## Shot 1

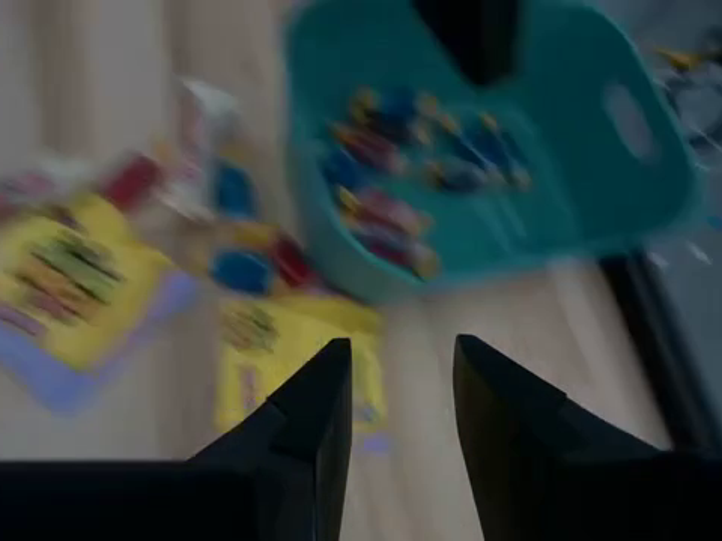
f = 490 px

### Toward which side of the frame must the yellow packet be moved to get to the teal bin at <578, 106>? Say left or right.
right

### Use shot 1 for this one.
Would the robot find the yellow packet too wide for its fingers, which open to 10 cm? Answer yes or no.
no

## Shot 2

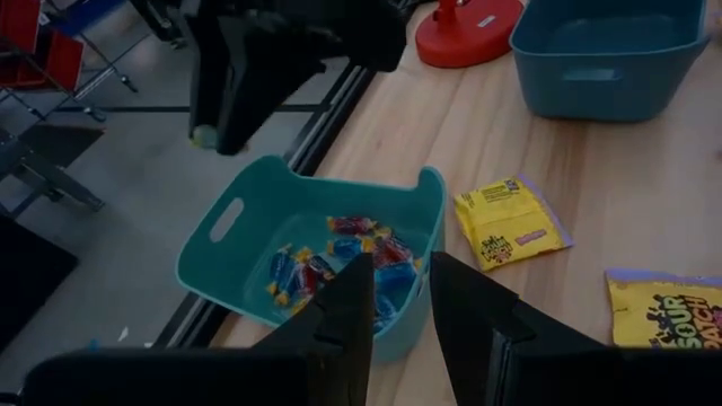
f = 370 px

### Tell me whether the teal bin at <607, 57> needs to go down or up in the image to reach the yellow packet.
down

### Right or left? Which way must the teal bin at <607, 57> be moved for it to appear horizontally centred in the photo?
left

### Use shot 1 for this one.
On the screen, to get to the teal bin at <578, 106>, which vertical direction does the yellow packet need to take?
up

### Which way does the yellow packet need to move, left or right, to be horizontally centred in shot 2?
left

